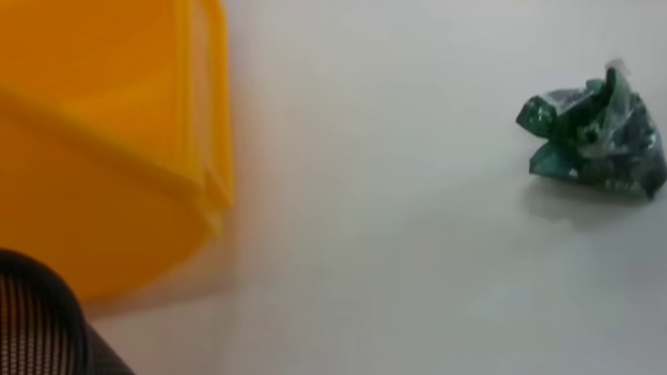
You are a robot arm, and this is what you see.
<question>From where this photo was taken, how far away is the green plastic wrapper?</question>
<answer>About 0.28 m from the camera.</answer>
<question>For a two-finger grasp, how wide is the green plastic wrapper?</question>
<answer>0.04 m, roughly.</answer>
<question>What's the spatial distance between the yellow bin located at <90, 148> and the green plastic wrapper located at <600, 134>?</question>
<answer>My estimate is 0.16 m.</answer>
